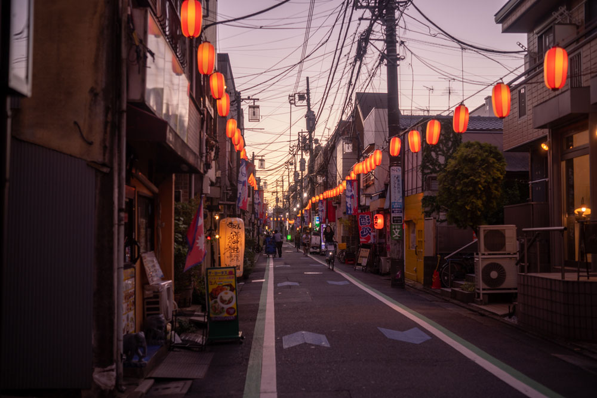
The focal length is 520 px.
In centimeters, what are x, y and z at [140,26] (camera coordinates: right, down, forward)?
(-231, -252, 755)

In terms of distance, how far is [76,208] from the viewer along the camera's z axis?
20.7 ft

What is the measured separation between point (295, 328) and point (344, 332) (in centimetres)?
118

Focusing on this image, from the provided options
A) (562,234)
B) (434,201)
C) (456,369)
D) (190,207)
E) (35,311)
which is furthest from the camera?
(434,201)

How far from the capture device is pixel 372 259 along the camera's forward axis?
28328 mm

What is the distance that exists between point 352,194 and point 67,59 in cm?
3032

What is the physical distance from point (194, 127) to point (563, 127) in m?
10.5

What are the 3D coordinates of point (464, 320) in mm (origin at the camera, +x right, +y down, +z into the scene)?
(3991, 2934, 12438)

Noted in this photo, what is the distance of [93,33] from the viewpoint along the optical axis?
6551 millimetres

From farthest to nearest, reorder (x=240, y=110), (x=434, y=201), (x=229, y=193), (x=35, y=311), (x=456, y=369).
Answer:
(x=240, y=110)
(x=229, y=193)
(x=434, y=201)
(x=456, y=369)
(x=35, y=311)

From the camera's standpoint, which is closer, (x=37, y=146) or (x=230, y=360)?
(x=37, y=146)

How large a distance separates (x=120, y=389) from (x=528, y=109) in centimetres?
1559

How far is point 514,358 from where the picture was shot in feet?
28.0

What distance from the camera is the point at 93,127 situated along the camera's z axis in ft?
21.2

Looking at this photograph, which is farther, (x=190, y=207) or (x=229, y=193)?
(x=229, y=193)

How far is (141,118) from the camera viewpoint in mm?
7473

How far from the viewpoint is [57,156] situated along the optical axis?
6.27 m

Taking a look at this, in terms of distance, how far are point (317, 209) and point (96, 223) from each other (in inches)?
2101

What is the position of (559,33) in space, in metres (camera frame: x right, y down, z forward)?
(7.91, -5.04, 15.67)

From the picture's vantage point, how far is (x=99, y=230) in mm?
6461

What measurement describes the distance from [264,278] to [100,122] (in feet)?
57.4

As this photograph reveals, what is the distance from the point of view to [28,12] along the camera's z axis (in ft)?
14.4

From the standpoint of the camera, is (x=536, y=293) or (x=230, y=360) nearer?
(x=230, y=360)
